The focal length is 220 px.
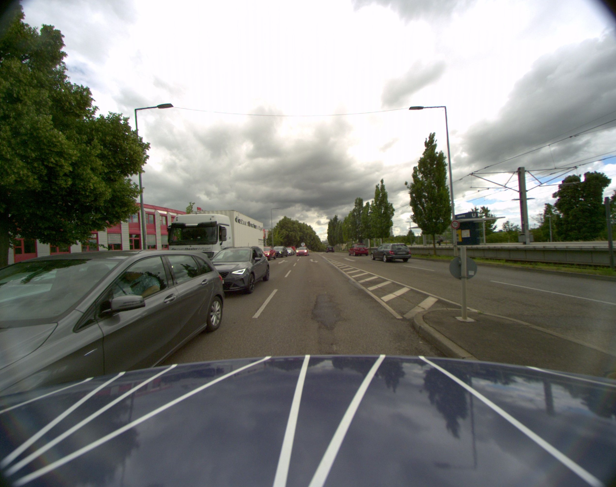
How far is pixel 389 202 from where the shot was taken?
1160 inches

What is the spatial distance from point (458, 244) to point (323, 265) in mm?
18185

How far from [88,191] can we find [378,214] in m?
27.0

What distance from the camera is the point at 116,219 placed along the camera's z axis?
40.5ft

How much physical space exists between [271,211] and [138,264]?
5345cm

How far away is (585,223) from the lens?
1255 inches

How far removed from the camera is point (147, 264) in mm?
2945

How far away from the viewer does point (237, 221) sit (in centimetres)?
1327

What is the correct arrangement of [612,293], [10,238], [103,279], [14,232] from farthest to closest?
[14,232], [10,238], [612,293], [103,279]

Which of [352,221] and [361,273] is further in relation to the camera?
[352,221]

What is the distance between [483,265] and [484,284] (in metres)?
5.39

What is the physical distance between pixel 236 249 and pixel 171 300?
10309 millimetres

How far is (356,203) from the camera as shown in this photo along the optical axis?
4104 centimetres

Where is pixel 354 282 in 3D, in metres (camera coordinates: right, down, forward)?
(1.97, 1.61, 9.31)

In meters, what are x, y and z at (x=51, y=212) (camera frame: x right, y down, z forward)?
(-10.97, -1.33, 9.51)

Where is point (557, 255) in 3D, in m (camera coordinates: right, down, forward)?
(16.32, 0.77, 14.52)

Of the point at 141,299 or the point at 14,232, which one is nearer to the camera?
the point at 141,299

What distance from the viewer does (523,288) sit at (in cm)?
713

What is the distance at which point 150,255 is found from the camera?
2988cm

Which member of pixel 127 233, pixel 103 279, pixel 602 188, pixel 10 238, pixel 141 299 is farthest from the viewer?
pixel 602 188

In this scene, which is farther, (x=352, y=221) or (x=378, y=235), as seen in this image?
(x=352, y=221)

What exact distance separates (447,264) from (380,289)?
9.26 metres

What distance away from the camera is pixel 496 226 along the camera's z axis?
121 ft
